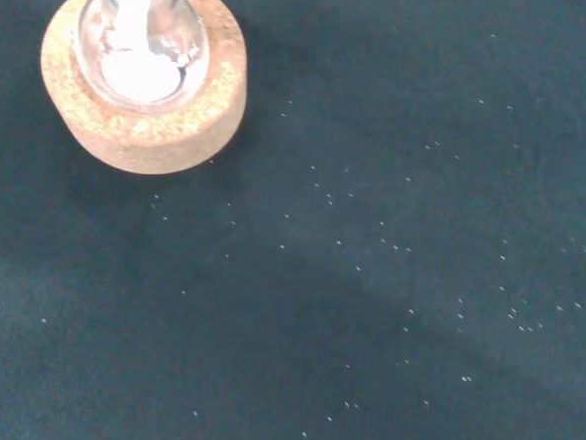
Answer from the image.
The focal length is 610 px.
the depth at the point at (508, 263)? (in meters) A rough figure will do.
0.25

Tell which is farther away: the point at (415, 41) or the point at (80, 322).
point at (415, 41)

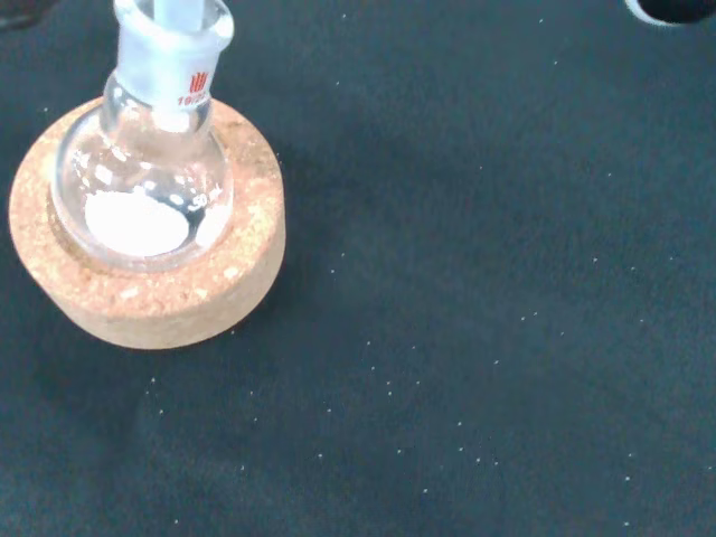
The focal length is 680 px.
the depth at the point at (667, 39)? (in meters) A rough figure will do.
0.28

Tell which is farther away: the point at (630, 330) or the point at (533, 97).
point at (533, 97)

